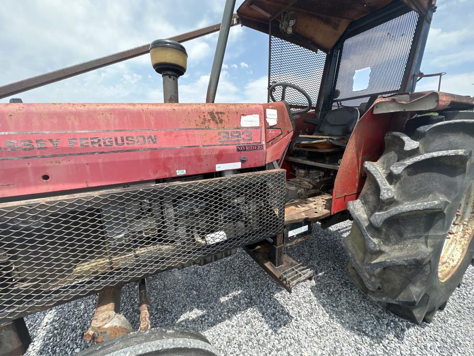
Query: Looking at this photo, is the black seat cushion farther from the camera than point (449, 179)? Answer yes or no.
Result: Yes
Query: What's the depth to the tractor step? Round it.
Result: 1.7 m, roughly.
Query: Depth estimate for point (26, 258), please. Round it.
Result: About 1.2 m.
Query: From where the camera is, is the 383 number decal @ (234, 136) the more distant one compared to point (56, 258)? Answer yes or no.
Result: Yes
Query: depth of point (355, 164)
Round it.
Result: It's about 1.9 m away.
